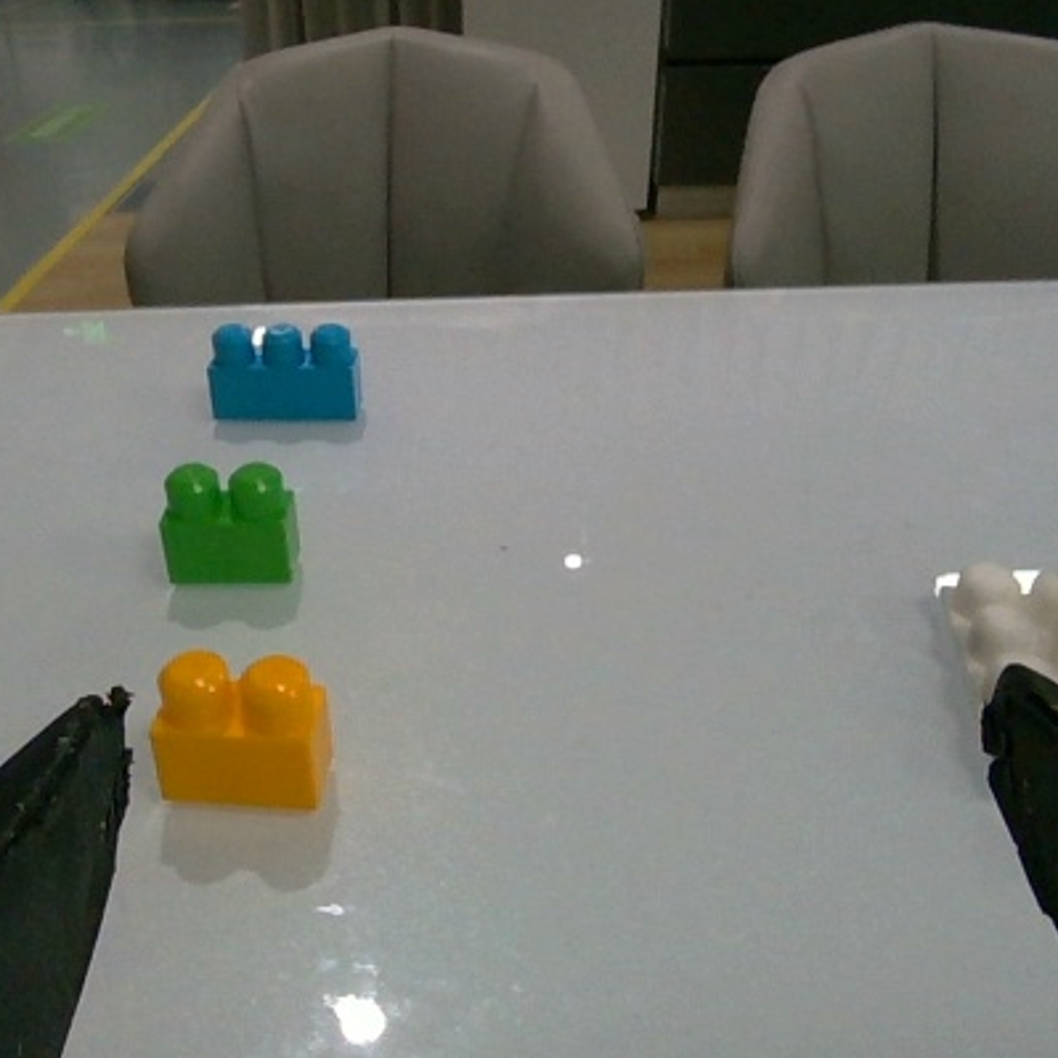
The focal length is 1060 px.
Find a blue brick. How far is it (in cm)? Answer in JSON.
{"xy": [287, 380], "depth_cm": 69.6}
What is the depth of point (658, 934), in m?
0.371
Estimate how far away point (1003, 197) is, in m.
1.056
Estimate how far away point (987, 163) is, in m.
1.054
